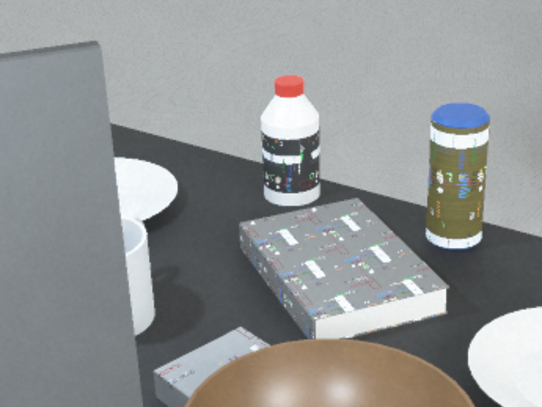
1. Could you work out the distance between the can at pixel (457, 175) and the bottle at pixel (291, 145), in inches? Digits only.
7
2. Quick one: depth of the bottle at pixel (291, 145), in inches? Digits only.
43
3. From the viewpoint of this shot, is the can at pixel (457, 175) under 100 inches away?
yes
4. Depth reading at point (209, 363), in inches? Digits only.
33
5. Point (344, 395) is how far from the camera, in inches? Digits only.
31
